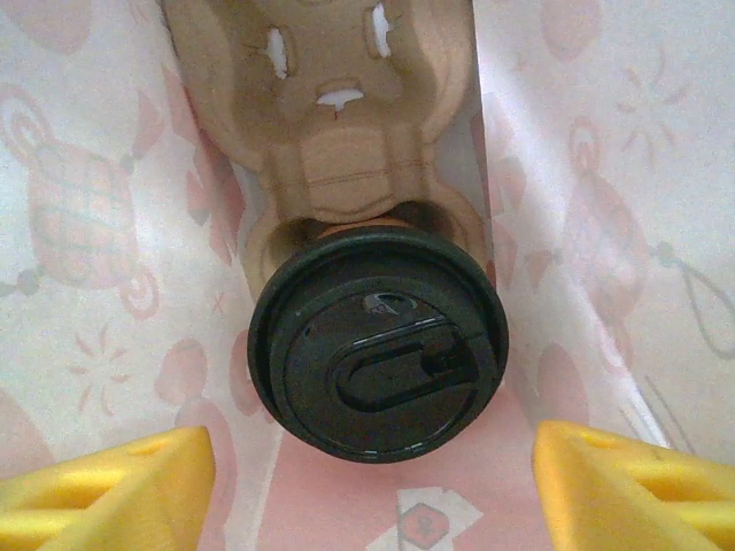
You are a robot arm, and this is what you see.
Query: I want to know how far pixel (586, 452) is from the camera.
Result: 0.075 metres
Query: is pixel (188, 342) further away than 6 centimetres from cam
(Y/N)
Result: Y
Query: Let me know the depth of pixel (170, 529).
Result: 0.076 metres
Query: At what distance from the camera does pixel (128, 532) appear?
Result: 0.063 metres
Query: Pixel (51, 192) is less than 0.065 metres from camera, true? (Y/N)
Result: N
